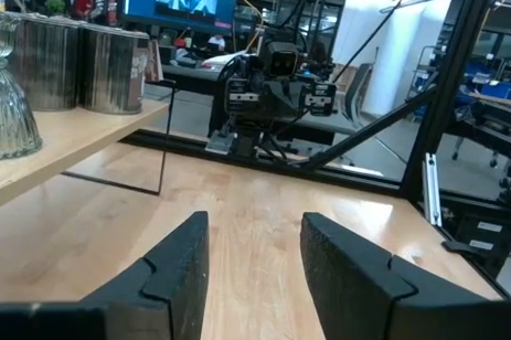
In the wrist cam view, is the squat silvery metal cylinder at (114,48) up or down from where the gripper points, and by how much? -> 39 millimetres up
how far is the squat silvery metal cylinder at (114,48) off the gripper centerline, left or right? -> 124 millimetres left
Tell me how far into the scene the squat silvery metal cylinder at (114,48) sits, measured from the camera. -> approximately 382 millimetres
